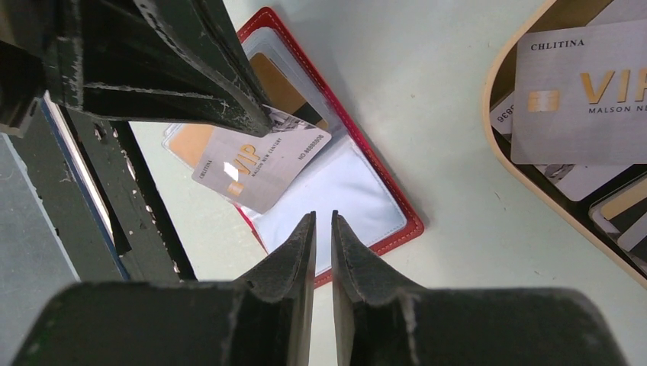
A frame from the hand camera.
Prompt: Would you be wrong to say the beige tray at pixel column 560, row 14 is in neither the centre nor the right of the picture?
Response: yes

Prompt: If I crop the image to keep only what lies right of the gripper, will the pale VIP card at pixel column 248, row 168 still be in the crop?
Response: no

